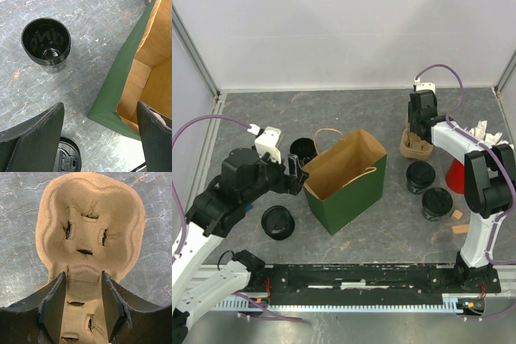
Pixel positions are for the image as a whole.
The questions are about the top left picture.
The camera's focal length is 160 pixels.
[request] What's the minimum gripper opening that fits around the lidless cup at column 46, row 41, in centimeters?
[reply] 9.2
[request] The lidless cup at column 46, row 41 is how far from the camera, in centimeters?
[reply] 35.7
